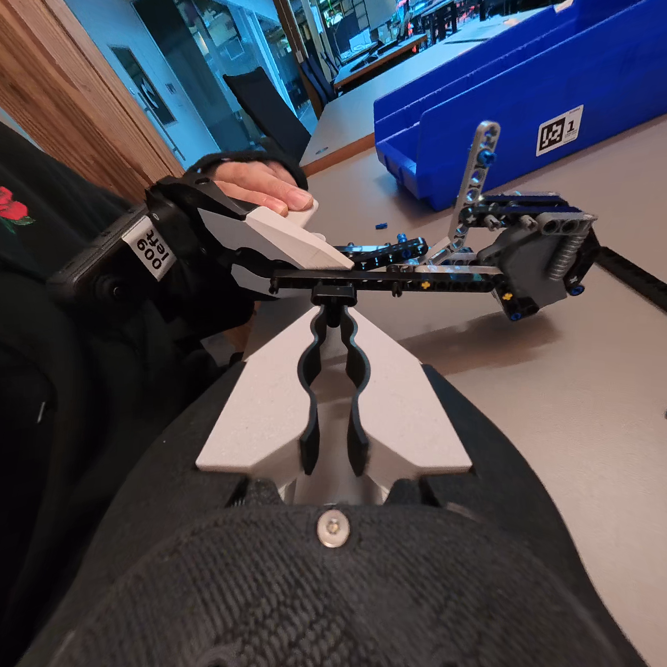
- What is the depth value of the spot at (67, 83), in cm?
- 54 cm.
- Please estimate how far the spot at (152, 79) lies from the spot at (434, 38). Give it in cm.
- 360 cm.
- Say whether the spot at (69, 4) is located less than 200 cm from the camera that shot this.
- No.
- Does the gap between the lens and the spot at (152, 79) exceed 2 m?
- Yes.
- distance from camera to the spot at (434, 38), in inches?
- 138 in.
